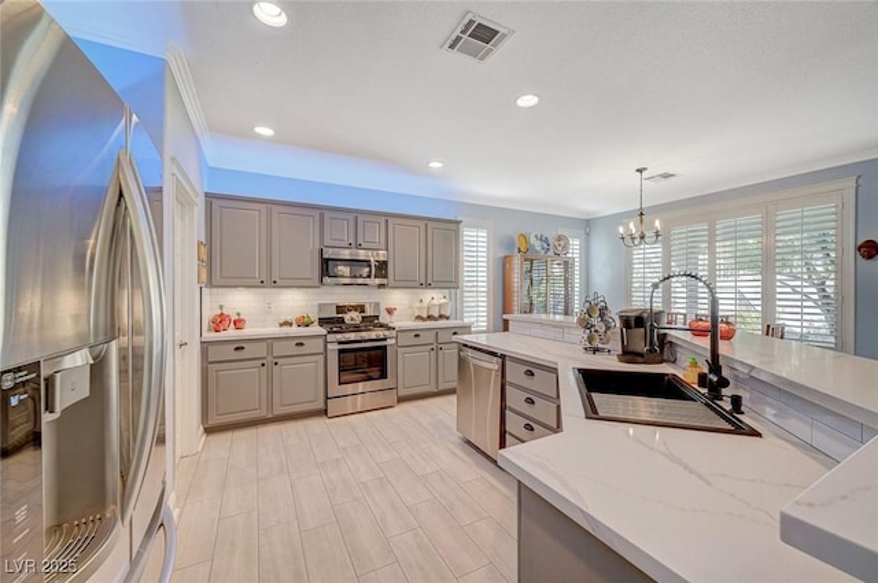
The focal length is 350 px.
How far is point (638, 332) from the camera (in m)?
2.090
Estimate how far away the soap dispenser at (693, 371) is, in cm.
166.6
